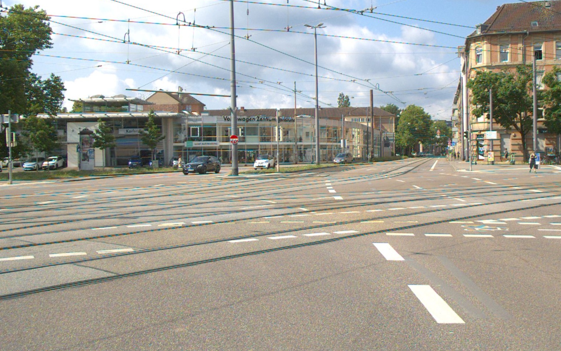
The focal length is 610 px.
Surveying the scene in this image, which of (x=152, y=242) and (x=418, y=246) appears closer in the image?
(x=418, y=246)

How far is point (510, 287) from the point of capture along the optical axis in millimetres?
6763

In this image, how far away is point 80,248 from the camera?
9.82 metres

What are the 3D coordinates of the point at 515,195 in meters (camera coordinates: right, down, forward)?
(7.46, 0.61, 19.20)

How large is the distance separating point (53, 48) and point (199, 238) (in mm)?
62788

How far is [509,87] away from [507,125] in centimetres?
786

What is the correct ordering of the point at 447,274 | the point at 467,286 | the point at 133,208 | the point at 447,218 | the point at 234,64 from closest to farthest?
the point at 467,286 < the point at 447,274 < the point at 447,218 < the point at 133,208 < the point at 234,64

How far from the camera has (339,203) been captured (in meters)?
17.6

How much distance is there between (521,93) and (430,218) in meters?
57.4

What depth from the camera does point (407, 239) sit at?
33.2ft

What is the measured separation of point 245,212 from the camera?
15.5 m

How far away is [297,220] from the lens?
522 inches

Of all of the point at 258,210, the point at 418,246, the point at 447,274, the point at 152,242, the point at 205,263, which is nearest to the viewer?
the point at 447,274

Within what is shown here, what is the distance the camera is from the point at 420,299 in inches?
251

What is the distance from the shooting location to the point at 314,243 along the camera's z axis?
9.89 metres

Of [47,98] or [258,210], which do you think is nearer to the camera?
[258,210]

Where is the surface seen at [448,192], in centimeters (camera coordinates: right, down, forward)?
(593, 58, 2133)

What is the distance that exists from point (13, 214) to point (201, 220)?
592cm

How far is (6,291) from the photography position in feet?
22.2

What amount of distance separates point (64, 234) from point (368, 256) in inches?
241

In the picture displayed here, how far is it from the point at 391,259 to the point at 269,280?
6.78 feet

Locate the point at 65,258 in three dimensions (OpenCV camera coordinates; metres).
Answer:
(-3.05, 1.12, 8.80)

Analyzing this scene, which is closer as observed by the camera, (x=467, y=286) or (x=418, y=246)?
(x=467, y=286)
